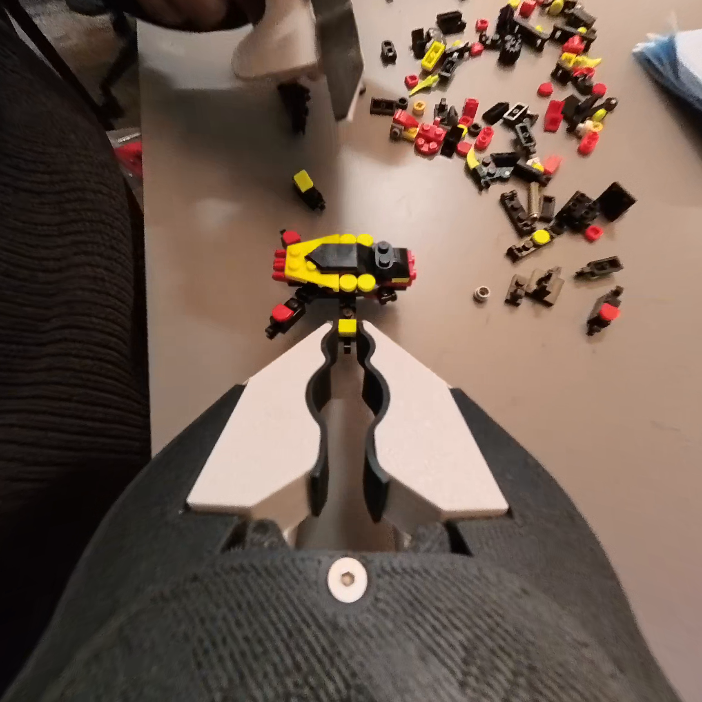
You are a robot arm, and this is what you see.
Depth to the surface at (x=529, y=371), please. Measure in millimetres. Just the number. 167
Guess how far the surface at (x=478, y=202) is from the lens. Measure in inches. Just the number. 7.7
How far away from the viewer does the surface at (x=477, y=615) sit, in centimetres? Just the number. 4.6
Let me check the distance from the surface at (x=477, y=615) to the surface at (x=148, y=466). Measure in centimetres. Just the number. 6.8
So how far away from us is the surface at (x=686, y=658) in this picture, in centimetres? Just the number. 13.3
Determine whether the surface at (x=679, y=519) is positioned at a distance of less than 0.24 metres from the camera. yep
